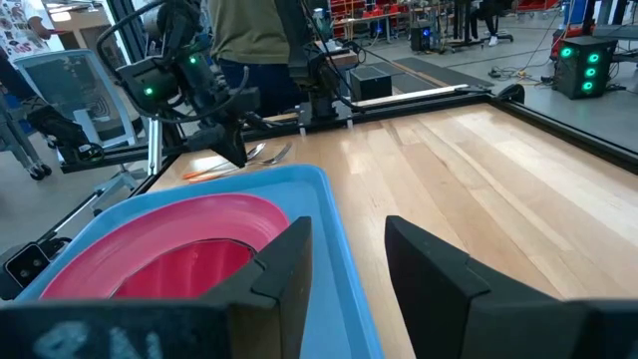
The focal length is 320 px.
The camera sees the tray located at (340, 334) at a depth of 26.6 cm.
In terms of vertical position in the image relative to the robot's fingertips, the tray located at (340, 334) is further down.
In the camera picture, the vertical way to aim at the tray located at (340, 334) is down.
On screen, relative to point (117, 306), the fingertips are higher.
